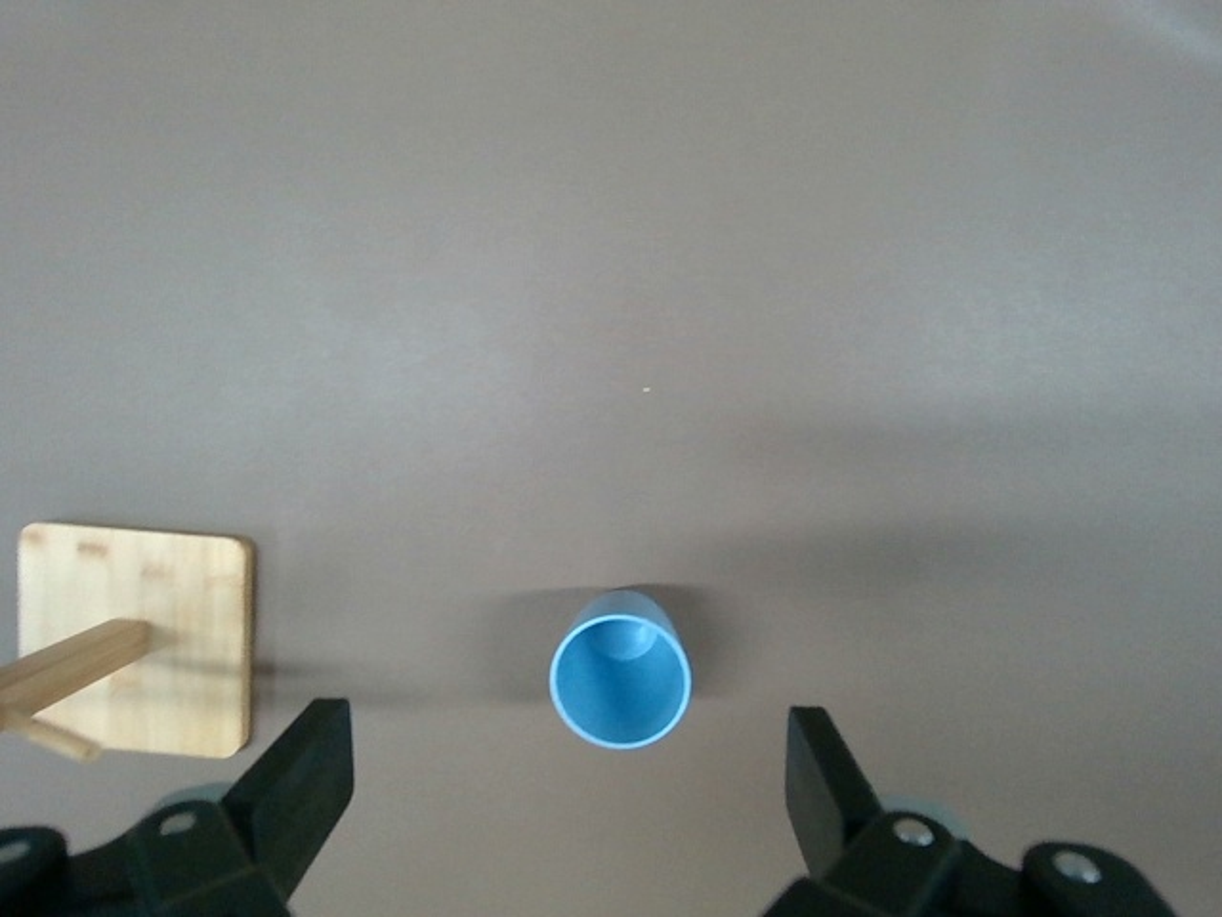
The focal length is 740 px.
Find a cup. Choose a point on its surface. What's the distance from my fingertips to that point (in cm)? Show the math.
Where the fingertips would meet: pixel (570, 746), depth ≈ 16.4 cm
Cup: pixel (621, 673), depth ≈ 50.7 cm
Ahead = object depth − fingertip depth = 50.7 − 16.4 = 34.3 cm
Right of the fingertips ≈ 1.3 cm
Down from the fingertips ≈ 7.9 cm
Distance = √(ahead² + right² + down²) = √(34.3² + 1.3² + 7.9²) = 35.2 cm
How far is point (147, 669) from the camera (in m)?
0.524
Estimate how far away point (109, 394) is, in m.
0.517
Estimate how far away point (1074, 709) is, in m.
0.518
